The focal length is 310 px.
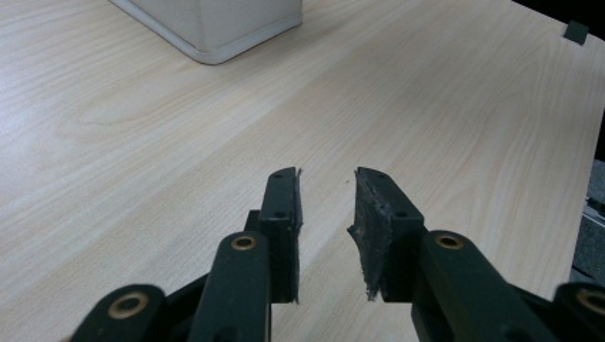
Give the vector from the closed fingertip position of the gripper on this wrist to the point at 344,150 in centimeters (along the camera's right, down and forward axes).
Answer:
(1.6, -2.0, 7.7)

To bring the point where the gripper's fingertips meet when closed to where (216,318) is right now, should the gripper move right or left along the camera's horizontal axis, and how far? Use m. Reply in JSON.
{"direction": "left", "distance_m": 0.024}

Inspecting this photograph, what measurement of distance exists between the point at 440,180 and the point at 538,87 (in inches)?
6.44

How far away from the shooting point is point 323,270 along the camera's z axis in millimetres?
145

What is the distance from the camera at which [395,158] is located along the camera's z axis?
0.193m

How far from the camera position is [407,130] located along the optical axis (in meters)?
0.210

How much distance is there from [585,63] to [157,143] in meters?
0.395

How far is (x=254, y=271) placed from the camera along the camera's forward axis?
61 millimetres

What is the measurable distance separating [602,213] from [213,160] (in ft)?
4.469

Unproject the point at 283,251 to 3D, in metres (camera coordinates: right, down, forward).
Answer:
(-0.005, 0.020, 0.077)

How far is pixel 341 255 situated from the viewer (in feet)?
0.494

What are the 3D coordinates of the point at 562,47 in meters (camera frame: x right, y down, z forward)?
(0.267, -0.127, 0.316)

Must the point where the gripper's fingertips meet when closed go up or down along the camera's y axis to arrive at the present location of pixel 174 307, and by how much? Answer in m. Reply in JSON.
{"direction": "down", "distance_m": 0.020}

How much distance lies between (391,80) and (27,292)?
0.801ft

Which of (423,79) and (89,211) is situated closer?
(89,211)

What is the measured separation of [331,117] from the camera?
0.206 m

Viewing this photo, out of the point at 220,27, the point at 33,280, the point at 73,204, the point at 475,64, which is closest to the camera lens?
the point at 33,280

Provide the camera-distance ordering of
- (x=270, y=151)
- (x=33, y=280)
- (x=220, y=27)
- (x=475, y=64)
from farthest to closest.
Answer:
(x=475, y=64)
(x=220, y=27)
(x=270, y=151)
(x=33, y=280)

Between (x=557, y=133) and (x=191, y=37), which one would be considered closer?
(x=191, y=37)

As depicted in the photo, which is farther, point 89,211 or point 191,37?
point 191,37

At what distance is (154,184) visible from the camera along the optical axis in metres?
0.158

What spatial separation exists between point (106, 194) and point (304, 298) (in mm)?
108

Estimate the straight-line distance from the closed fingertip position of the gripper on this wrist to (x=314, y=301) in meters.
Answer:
0.055

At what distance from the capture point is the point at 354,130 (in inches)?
7.95

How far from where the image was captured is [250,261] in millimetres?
64

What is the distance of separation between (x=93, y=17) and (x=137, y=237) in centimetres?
19.1

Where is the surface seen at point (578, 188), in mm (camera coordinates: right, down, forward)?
(182, 12, 203)
